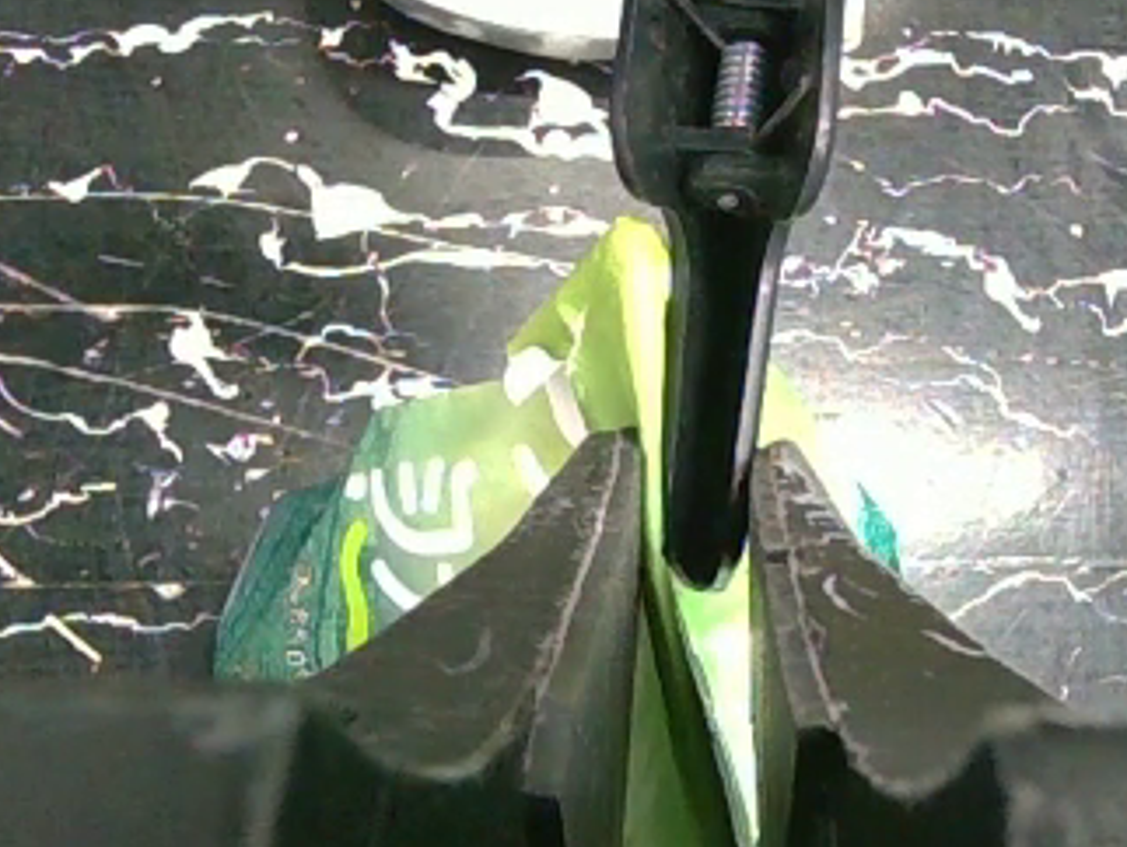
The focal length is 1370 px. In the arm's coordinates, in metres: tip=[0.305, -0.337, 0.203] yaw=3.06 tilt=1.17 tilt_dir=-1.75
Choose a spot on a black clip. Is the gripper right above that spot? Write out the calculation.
Black clip: pixel (722, 85)
Going straight down, the gripper lands at: (690, 476)
Error right in the picture: about 0.000 m
Error up in the picture: about 0.041 m
Picture right, in the arm's axes = (cos(yaw), sin(yaw)) = (cos(3.06), sin(3.06)) = (-0.997, 0.082)
Picture up, in the arm's axes = (-sin(yaw), cos(yaw)) = (-0.082, -0.997)
Move = error right * picture right + error up * picture up = 0.000 * (-0.997, 0.082) + 0.041 * (-0.082, -0.997) = (-0.003, -0.041) m
Goal = tip + move = (0.305, -0.337) + (-0.003, -0.041) = (0.302, -0.378) m
Length of the move = sqrt((-0.003)^2 + (-0.041)^2) = 0.041 m
Lined up (within 0.02 m)? 0.041 >= 0.02, so no
